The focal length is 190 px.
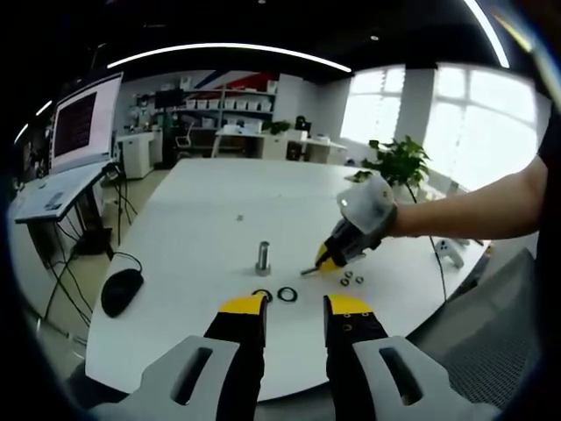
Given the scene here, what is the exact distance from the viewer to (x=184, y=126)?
3827 mm

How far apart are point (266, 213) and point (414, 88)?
3271 mm

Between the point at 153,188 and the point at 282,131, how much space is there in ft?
8.06

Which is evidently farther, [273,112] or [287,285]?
[273,112]

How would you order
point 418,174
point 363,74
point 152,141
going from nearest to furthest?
point 418,174
point 152,141
point 363,74

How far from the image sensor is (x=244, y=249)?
0.40 m

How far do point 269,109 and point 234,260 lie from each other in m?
5.35

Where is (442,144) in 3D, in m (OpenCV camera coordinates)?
(2.083, -0.966, 1.822)

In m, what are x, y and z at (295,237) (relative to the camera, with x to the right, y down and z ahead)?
(0.008, 0.060, 0.468)

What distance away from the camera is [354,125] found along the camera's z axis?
12.091ft

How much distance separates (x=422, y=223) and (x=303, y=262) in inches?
9.87

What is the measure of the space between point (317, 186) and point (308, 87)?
5.40 metres

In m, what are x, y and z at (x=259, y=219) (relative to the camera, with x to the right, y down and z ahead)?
(-0.093, 0.017, 0.518)

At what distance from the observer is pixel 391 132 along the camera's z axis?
8.952 feet

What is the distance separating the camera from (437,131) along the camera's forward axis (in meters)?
1.85

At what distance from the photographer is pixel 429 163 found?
2.07 meters

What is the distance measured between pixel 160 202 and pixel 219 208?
21.9 cm

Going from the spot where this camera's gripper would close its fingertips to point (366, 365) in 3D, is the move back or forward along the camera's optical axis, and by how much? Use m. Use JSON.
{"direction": "back", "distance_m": 0.081}

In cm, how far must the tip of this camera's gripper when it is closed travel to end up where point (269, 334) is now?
17.2

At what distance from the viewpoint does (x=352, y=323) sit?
2.84 inches

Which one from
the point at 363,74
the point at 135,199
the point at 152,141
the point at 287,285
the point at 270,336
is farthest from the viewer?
the point at 363,74

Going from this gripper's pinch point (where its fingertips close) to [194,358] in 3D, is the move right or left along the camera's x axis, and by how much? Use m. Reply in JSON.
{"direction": "left", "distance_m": 0.033}

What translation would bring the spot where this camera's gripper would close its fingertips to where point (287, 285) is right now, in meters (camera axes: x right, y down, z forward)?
(-0.007, 0.083, 0.203)

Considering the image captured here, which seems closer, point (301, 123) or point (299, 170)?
point (299, 170)

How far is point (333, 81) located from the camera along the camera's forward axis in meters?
4.25

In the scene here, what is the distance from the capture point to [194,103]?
12.837ft

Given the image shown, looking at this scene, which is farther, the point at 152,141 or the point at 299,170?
the point at 152,141
